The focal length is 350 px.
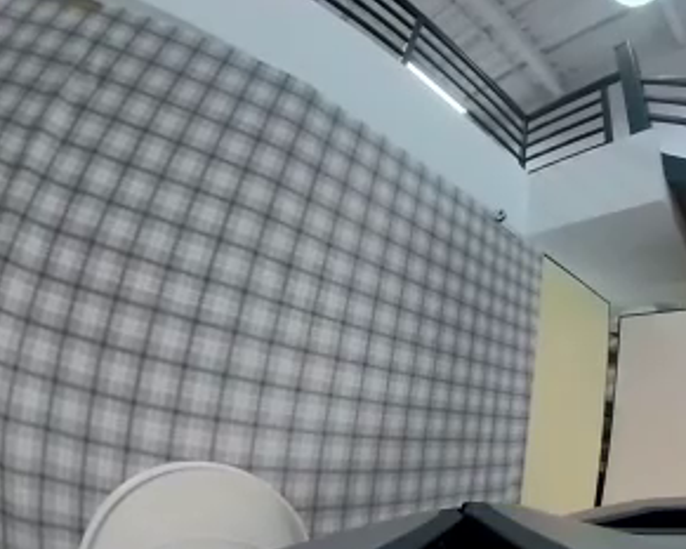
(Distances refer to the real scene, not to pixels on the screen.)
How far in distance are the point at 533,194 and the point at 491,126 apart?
75.2cm

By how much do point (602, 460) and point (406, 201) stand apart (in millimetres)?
1662

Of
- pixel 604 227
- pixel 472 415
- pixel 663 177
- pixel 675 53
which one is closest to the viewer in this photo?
pixel 472 415

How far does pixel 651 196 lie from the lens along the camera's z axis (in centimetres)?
162.0

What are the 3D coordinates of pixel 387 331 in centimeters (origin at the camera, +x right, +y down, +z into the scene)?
(10.6, 13.8, 86.0)

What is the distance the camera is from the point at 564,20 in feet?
9.431

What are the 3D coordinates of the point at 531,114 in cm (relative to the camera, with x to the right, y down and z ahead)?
(166.5, -156.7, 290.4)

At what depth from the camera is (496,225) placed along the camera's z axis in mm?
1166

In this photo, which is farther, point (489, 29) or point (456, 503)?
point (489, 29)

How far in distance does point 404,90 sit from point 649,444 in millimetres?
2392

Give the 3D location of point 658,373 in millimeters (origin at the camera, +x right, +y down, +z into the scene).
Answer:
(1582, 486, 1294)

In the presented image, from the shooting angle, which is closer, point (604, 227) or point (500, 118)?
point (604, 227)

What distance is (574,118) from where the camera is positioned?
2.515 metres

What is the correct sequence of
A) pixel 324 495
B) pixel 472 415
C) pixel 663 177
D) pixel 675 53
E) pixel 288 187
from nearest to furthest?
pixel 324 495 → pixel 288 187 → pixel 472 415 → pixel 663 177 → pixel 675 53

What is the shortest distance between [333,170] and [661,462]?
75.98 inches

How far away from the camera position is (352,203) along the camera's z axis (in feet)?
2.908

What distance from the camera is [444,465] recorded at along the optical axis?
0.856 meters

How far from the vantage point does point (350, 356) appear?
0.797 metres

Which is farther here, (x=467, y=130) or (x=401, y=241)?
(x=467, y=130)

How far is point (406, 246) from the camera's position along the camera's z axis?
945 mm

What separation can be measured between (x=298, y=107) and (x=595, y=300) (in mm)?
1563

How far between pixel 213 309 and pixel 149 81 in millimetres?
515

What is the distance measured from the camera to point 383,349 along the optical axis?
84.3 centimetres
